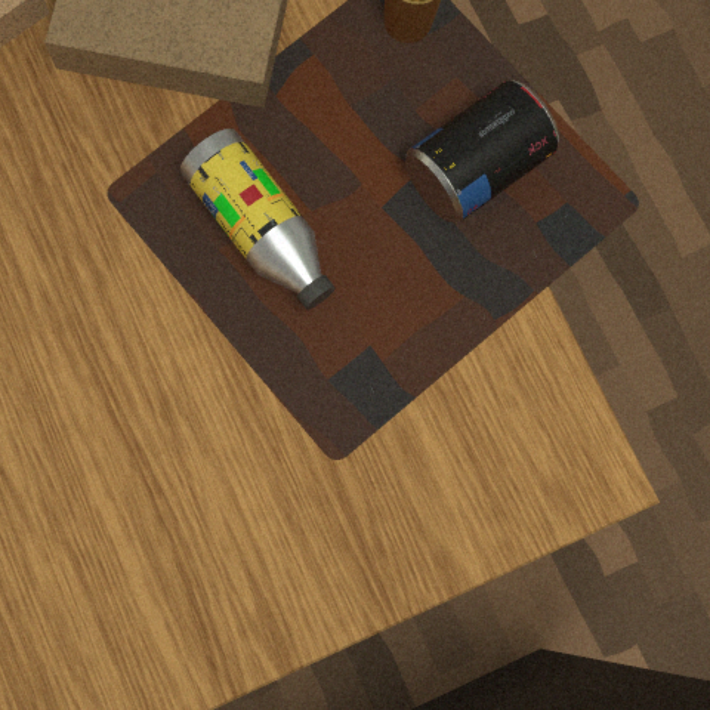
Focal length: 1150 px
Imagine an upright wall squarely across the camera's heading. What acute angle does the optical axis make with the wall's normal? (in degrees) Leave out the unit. 77
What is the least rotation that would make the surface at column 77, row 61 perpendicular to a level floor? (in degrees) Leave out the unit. 0
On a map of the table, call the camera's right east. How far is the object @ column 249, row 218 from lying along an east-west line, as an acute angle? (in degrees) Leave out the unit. 53
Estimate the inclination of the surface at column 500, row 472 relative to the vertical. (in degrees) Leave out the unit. 90
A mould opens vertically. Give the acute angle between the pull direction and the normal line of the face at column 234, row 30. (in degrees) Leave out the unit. 0
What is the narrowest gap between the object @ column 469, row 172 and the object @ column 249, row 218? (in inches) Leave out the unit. 4
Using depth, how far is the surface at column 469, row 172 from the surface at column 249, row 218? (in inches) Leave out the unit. 7
